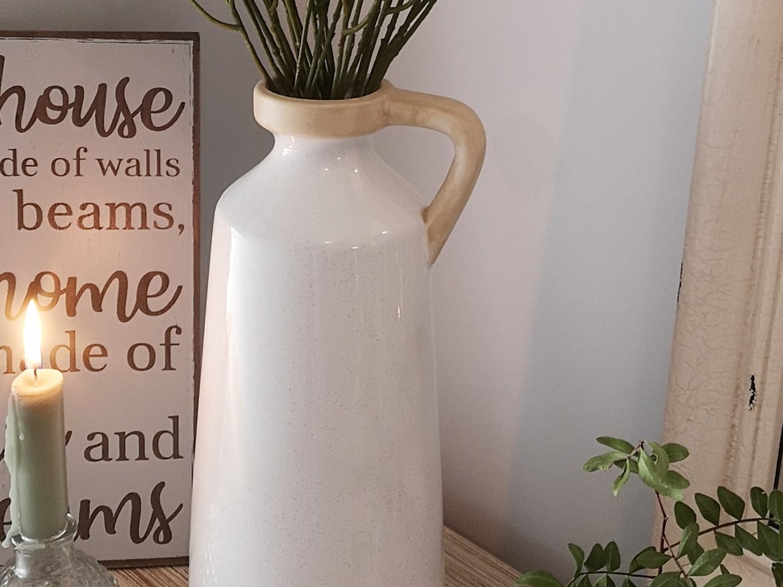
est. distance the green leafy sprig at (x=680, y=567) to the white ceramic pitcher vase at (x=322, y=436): 16.9 cm.
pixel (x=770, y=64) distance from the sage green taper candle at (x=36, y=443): 38.2 cm.
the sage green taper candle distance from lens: 91.5 cm.
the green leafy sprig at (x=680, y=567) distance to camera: 87.3 cm.
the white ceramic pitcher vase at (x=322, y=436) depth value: 88.2 cm.
